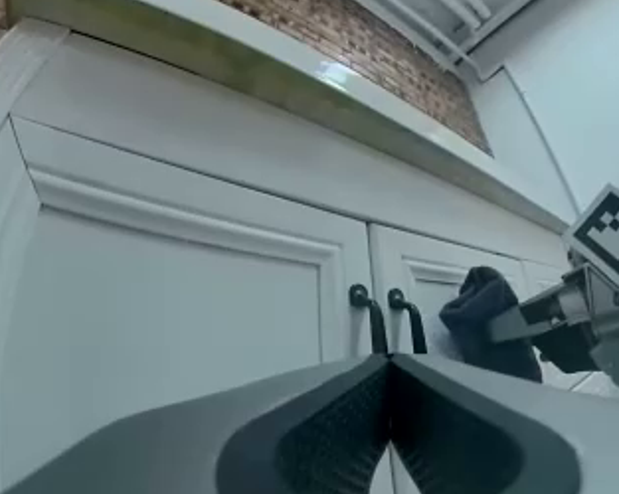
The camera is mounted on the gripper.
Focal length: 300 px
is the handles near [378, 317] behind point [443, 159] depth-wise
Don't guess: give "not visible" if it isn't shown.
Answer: No.
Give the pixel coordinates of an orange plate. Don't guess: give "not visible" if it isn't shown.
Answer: not visible
